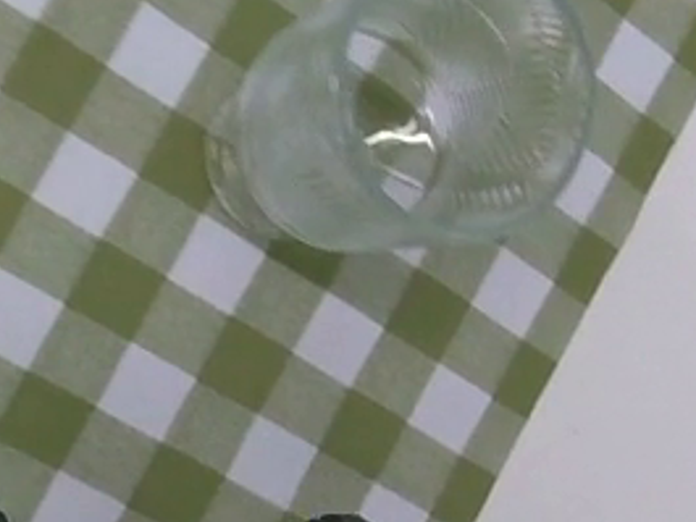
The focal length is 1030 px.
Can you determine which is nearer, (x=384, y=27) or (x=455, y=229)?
(x=455, y=229)

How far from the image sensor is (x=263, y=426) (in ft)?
1.123

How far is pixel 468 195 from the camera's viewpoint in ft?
0.936

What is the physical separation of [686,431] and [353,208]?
0.224 m

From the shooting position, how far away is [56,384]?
0.313 m

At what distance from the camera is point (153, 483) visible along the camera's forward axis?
12.81 inches

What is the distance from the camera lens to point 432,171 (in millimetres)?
321

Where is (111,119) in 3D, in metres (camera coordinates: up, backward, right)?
(0.044, -0.324, -0.074)

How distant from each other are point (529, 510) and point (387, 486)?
0.059 m

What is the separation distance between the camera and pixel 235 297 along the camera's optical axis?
1.113 ft

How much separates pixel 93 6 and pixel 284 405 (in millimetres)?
141

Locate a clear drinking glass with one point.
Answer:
(400, 98)

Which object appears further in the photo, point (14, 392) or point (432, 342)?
point (432, 342)

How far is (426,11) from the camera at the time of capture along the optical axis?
280 millimetres

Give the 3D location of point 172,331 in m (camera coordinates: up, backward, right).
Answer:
(-0.023, -0.330, -0.057)

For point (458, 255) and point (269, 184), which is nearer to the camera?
point (269, 184)

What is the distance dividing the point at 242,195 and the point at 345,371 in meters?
0.071

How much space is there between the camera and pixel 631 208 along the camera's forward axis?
405 mm
